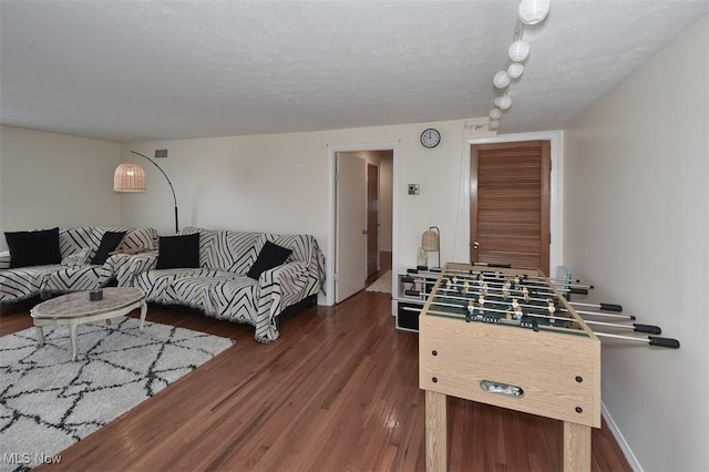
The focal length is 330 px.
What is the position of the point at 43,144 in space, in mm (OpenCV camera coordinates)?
(-4395, -1293, 4711)

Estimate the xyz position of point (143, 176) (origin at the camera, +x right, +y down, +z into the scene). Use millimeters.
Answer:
(-2589, -727, 4086)

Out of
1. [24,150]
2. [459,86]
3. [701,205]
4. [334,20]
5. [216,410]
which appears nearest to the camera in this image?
[701,205]

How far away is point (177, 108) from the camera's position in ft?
11.0

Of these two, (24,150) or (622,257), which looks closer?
(622,257)

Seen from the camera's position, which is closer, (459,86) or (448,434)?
(448,434)

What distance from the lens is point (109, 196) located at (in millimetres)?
5613

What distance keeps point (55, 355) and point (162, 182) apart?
10.5 feet

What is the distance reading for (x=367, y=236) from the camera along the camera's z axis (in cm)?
560

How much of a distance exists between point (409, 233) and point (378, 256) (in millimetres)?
3049

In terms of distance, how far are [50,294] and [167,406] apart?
327cm

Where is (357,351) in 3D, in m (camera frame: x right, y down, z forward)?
(0.03, 1.08, 3.10)

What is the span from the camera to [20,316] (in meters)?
3.86

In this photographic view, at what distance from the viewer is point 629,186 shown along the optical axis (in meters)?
1.83

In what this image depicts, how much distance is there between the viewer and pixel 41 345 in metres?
3.02

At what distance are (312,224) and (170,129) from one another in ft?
7.38

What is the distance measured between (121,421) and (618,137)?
3.47m

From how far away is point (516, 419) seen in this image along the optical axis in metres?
2.12

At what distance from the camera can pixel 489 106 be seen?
319 cm

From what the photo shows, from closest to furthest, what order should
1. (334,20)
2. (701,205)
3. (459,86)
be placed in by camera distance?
(701,205)
(334,20)
(459,86)

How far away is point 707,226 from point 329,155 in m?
3.60

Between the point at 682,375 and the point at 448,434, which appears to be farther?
the point at 448,434

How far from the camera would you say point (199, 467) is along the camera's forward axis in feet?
5.62
